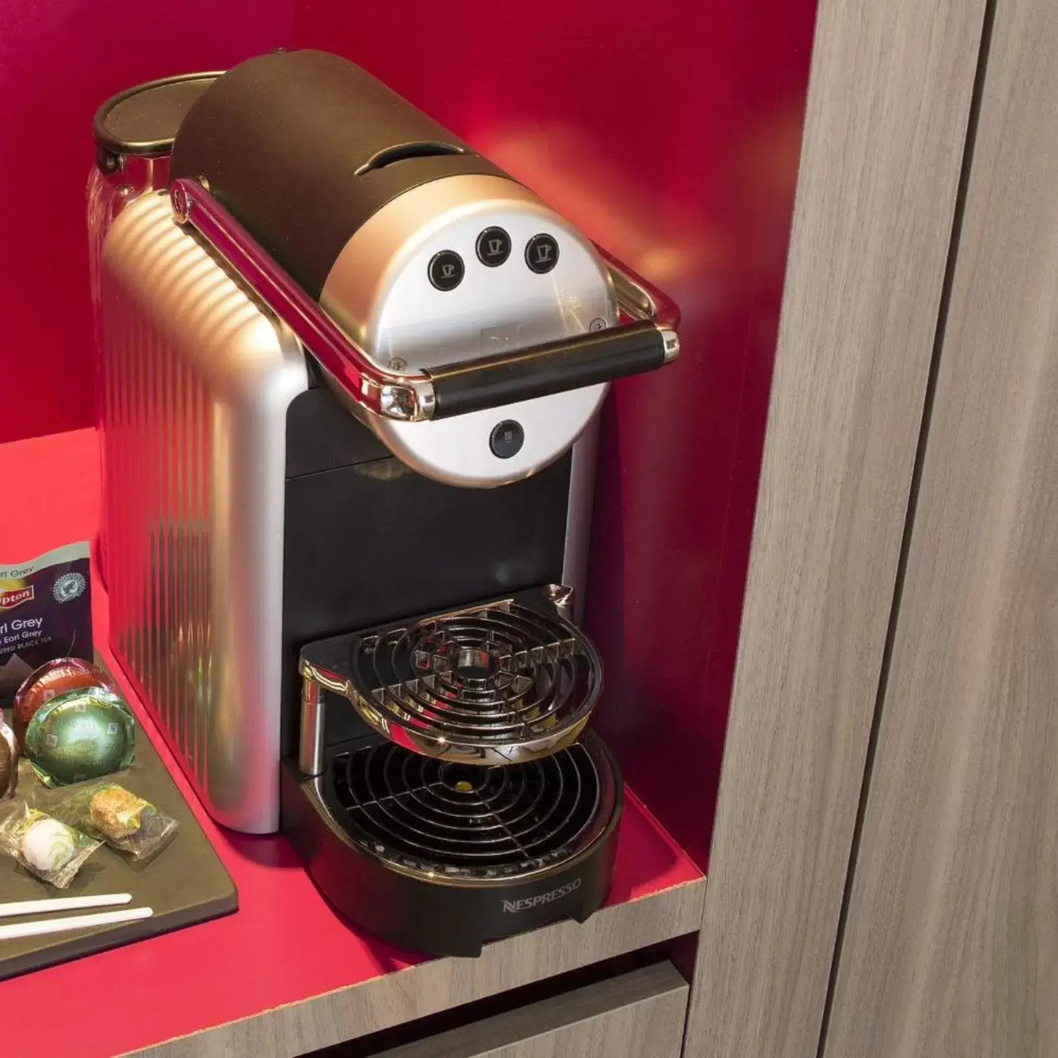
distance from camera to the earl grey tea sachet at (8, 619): 144.5cm
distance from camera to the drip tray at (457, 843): 132.6cm
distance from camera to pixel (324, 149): 130.7cm
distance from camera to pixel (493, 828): 133.5cm
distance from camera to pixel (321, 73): 136.4cm
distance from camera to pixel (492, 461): 127.6cm
